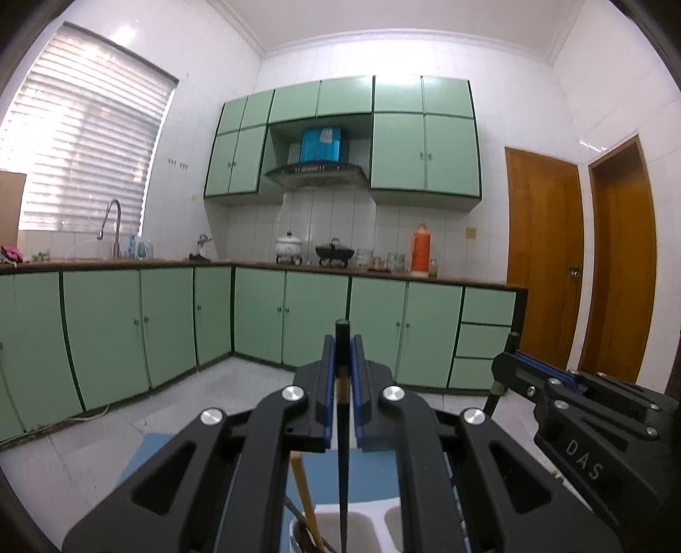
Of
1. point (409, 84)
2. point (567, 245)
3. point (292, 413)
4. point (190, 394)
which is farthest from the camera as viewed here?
point (567, 245)

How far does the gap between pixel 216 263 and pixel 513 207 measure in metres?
2.462

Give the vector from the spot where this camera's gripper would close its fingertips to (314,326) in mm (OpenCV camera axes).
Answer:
(-195, 287, 1657)

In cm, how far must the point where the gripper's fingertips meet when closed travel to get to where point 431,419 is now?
7.1

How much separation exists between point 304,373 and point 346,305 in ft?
5.363

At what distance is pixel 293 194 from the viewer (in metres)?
2.380

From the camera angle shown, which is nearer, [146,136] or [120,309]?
[120,309]

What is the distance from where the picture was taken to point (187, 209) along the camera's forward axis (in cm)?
197.3

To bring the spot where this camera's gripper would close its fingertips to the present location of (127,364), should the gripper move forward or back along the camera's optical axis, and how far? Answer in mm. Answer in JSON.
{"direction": "forward", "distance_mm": 853}

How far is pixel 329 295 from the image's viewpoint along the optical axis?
1744 millimetres

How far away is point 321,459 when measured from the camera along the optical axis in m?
0.379

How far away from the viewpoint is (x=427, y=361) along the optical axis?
1.592m

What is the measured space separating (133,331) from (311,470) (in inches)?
49.61

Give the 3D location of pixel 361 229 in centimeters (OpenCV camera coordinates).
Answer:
(15.9, -43.2, 222.2)

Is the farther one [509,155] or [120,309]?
[509,155]

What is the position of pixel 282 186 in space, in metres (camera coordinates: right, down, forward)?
(-0.558, -0.861, 2.271)

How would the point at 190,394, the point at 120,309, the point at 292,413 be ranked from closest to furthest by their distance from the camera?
1. the point at 292,413
2. the point at 120,309
3. the point at 190,394

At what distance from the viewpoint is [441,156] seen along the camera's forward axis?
1.589m

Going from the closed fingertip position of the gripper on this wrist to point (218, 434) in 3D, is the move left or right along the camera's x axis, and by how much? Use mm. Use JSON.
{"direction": "left", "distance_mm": 35}

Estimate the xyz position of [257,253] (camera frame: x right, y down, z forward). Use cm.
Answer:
(-84.5, -25.8, 248.9)

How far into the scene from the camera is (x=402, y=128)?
5.393 feet

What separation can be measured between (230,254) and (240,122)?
4.438ft

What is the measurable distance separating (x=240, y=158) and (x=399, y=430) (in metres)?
2.427

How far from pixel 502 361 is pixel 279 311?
1.824 meters

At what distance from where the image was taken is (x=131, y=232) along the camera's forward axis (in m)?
1.428

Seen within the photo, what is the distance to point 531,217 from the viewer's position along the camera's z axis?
1.832 meters

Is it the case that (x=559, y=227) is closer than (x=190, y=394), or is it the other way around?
(x=190, y=394)
